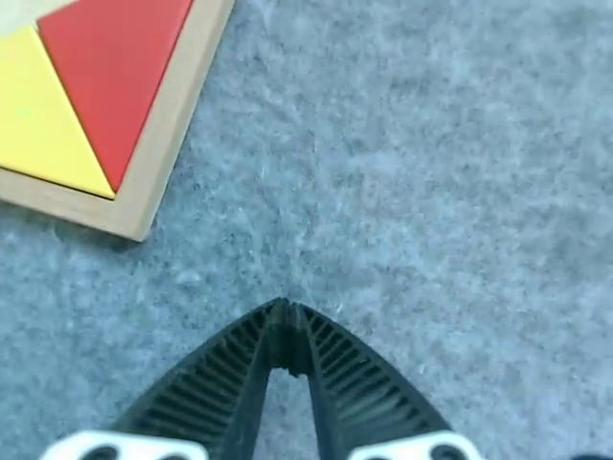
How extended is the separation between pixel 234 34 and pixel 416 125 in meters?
0.071

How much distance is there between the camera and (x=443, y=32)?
151 millimetres

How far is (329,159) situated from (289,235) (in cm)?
2.8

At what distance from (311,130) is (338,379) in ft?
0.274

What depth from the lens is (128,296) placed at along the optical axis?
13.6 cm

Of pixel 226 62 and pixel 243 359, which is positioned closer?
pixel 243 359

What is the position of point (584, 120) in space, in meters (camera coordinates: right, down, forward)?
(0.089, -0.036, 0.144)

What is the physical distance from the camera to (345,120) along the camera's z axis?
145mm

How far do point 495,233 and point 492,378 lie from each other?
0.146ft

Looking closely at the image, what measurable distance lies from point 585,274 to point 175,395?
0.408ft

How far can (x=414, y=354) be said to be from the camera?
132mm

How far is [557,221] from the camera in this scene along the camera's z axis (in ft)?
0.454

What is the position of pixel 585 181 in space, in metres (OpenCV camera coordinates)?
(0.087, -0.016, 0.140)

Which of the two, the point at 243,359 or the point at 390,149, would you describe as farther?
the point at 390,149

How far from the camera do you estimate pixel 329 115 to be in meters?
0.146

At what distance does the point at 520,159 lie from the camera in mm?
142

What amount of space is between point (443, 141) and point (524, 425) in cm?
9.1

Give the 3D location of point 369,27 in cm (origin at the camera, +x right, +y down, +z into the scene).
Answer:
(1.8, -7.1, 15.2)

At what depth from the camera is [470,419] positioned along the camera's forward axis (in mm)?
129

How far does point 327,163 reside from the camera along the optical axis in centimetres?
14.3

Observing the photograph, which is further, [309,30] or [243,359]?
[309,30]
